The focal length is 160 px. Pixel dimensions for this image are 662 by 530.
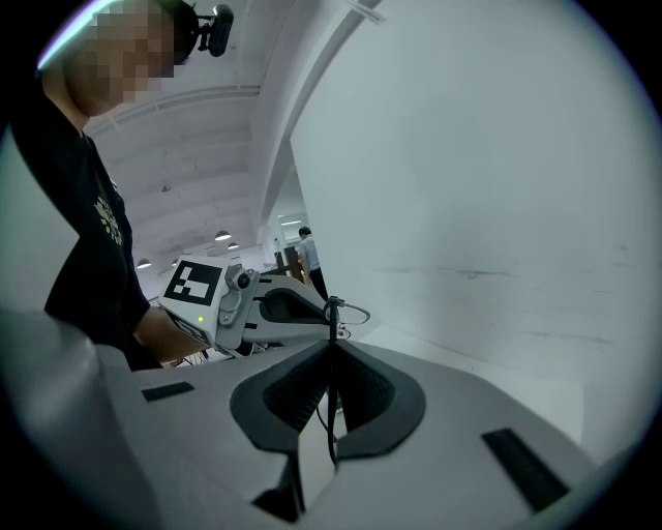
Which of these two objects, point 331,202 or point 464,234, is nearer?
point 464,234

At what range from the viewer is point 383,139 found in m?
0.440

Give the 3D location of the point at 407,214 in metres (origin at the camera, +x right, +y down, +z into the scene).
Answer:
(0.239, -0.157, 0.471)

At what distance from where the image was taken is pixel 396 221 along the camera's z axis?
1.685ft

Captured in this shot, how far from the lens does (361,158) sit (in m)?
0.552

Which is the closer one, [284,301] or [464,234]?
[284,301]

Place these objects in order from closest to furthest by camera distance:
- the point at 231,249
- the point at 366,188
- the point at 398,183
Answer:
the point at 398,183
the point at 366,188
the point at 231,249

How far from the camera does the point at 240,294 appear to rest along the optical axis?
0.164 meters

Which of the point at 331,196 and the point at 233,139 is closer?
the point at 331,196

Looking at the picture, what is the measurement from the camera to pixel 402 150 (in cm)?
40.2

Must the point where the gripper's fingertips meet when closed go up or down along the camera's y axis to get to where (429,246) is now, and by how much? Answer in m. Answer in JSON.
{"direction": "up", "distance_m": 0.102}

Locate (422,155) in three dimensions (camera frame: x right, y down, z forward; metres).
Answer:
(0.253, -0.306, 0.359)

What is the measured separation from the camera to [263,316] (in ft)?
0.551

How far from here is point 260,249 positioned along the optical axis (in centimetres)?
520.0

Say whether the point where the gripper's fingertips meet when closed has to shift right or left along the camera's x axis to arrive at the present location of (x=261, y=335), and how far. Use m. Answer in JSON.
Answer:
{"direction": "left", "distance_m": 0.072}

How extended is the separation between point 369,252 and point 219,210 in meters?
5.699

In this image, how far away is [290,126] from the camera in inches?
36.61

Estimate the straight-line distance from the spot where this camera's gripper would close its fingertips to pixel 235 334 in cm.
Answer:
10.6

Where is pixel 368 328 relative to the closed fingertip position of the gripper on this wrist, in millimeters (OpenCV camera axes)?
(210, 329, 747)

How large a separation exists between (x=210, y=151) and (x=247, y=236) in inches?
127.32

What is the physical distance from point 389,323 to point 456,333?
1.048ft

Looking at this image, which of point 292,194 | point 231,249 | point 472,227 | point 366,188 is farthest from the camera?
point 231,249

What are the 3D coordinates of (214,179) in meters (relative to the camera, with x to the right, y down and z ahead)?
(-3.016, -2.110, 3.109)

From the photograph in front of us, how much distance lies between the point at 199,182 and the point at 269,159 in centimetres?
303.7

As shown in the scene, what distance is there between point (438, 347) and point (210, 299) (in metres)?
0.655

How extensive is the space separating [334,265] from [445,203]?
2.393 ft

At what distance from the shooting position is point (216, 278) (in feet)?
0.493
